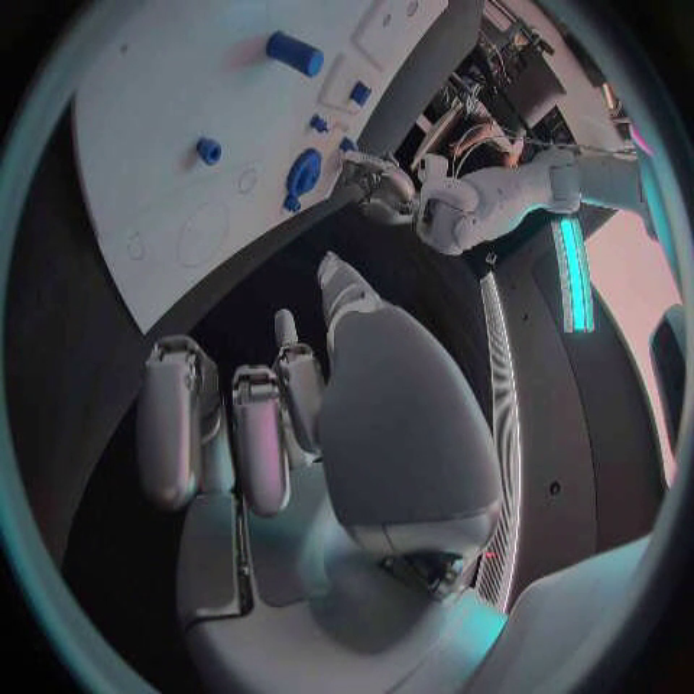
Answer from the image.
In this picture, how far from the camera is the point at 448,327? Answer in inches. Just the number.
52.8
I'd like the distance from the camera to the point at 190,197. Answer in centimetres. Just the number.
10.8
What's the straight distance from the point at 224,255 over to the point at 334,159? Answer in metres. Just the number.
0.226
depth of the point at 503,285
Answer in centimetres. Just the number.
186.4
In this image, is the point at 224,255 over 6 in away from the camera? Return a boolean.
True
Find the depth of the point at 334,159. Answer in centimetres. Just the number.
27.9
